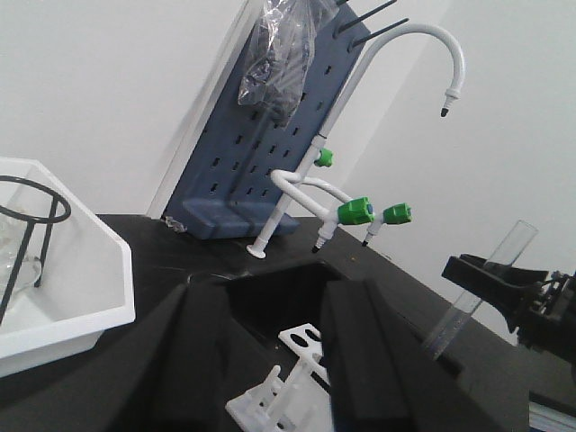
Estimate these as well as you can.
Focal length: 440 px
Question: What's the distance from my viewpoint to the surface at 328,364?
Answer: 108 millimeters

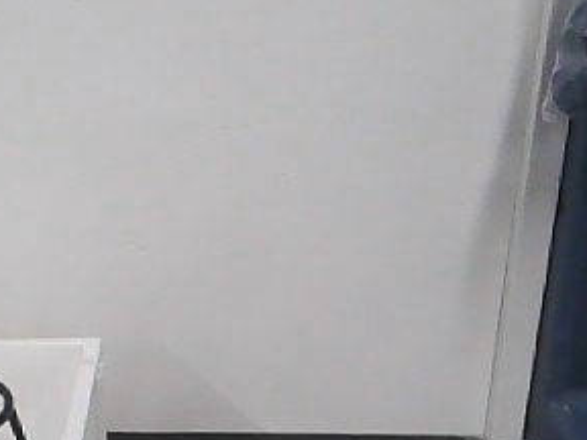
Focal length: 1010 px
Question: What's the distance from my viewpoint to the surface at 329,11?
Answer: 675 millimeters

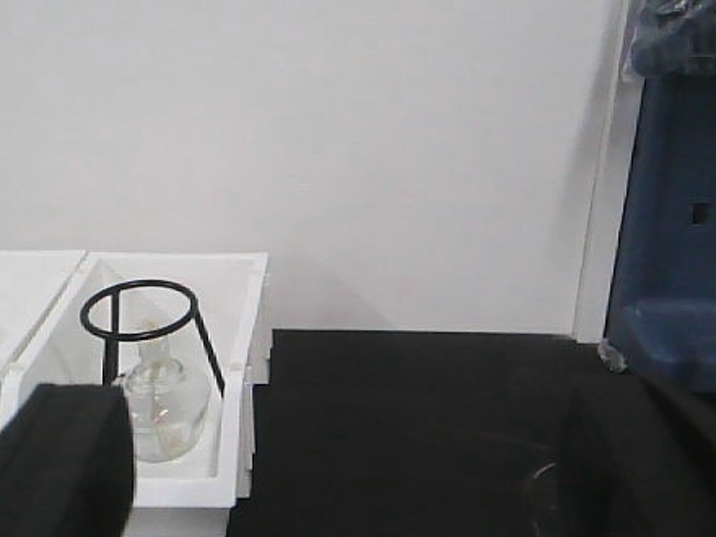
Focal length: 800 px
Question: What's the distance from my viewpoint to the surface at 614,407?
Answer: 104 millimeters

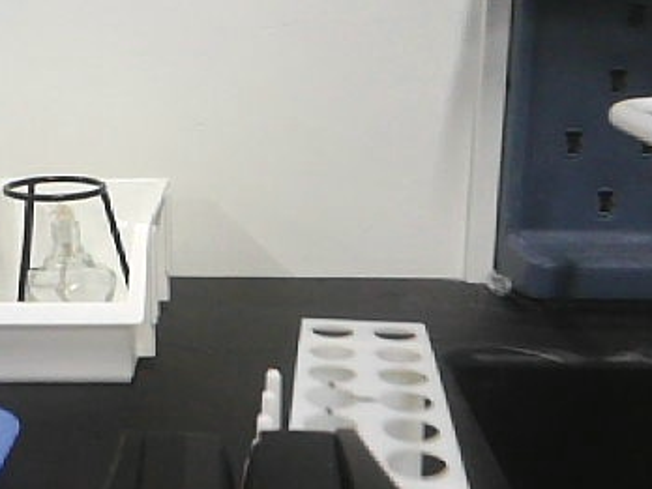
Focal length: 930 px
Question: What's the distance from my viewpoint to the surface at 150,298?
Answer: 676 millimeters

